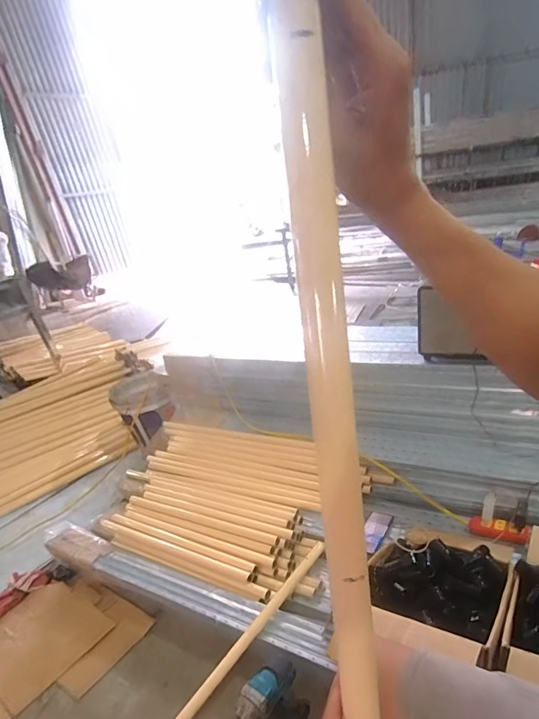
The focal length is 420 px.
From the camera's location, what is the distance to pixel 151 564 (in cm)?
116.5

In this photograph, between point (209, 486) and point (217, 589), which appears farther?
point (209, 486)

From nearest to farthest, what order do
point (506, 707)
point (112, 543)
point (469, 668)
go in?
point (506, 707) < point (469, 668) < point (112, 543)

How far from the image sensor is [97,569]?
1.20 metres

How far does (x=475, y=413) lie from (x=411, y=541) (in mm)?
481

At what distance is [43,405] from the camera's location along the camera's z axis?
245.8 centimetres

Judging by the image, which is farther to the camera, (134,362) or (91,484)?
(134,362)

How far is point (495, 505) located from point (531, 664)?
607mm

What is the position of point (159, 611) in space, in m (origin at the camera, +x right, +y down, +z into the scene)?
(-0.321, 0.754, 1.132)

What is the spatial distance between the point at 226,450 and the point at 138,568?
1.690ft

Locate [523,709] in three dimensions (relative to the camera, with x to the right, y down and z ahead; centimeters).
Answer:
(29.1, 40.3, 36.5)

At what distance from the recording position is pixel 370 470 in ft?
4.23

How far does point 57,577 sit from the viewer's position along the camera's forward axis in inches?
54.38

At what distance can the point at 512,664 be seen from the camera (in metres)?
0.55

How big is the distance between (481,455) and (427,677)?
2.840ft

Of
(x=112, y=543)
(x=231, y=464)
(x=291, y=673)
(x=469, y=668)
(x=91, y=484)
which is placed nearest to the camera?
(x=469, y=668)

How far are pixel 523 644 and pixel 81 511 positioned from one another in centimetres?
178.5

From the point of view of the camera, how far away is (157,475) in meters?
1.52

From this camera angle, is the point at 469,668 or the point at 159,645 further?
the point at 159,645

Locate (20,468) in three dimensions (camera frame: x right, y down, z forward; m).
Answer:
(-1.195, 0.595, 2.157)

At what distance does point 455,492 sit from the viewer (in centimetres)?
117.5

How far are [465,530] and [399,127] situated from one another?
1143 millimetres

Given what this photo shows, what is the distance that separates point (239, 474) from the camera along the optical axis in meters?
1.43
